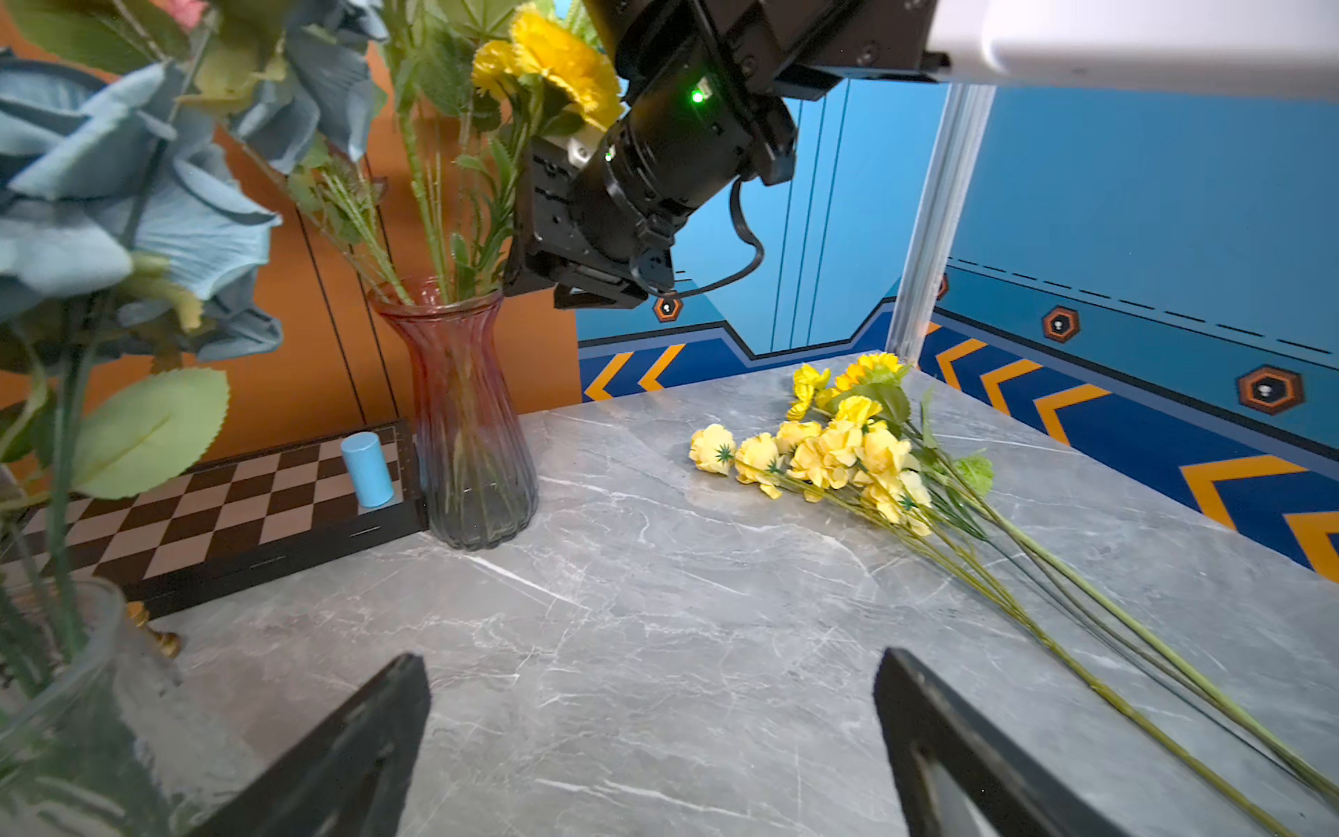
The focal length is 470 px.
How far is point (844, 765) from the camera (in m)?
0.284
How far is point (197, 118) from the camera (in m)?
0.151
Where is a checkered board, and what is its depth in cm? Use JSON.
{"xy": [253, 518], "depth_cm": 40.8}
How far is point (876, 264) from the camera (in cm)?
77.5
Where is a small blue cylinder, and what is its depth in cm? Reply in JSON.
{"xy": [360, 448], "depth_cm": 39.5}
